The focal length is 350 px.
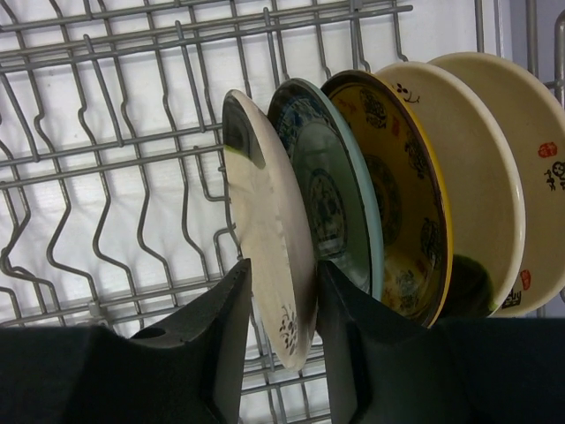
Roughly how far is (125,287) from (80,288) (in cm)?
3.4

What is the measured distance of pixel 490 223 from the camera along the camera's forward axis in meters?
0.151

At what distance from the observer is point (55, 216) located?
25.4 cm

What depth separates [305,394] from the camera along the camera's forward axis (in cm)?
29.5

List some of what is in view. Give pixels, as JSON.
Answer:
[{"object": "beige plate", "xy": [265, 203]}]

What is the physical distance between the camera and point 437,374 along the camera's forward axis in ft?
0.133

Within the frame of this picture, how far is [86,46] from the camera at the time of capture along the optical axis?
0.772ft

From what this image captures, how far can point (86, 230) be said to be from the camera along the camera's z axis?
0.846ft

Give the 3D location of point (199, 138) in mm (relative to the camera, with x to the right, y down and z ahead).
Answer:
(-65, -56, 256)

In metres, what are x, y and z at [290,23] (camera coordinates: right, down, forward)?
(0.002, -0.135, 0.245)

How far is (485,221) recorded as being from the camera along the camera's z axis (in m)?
0.155

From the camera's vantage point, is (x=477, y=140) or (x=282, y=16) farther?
(x=282, y=16)

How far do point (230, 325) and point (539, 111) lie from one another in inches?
5.99

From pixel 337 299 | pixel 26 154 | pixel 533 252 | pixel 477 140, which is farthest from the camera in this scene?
pixel 26 154

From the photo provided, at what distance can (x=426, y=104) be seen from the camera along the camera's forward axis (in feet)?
0.575

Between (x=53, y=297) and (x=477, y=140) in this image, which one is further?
(x=53, y=297)

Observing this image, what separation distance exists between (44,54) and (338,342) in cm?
27.0

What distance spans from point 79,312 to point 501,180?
291 millimetres
